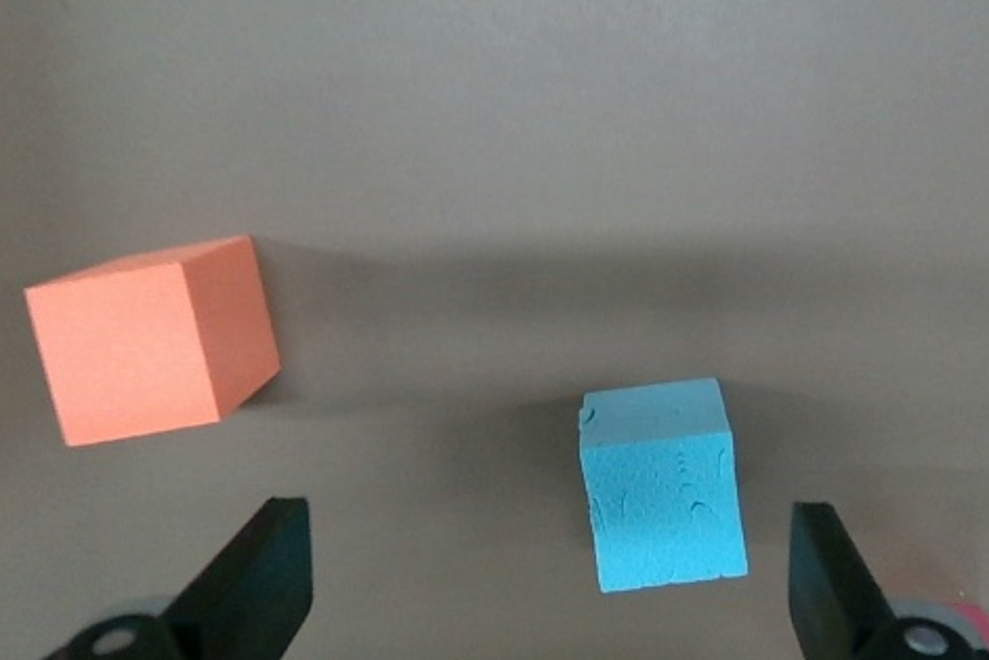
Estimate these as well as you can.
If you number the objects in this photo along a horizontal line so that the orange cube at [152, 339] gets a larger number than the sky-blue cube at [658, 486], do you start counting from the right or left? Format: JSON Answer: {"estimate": "right"}
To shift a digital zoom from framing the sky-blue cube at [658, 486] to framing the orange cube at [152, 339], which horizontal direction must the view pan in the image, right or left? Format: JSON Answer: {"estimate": "left"}
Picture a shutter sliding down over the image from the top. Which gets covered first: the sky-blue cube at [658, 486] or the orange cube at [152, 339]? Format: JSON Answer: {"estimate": "the orange cube"}
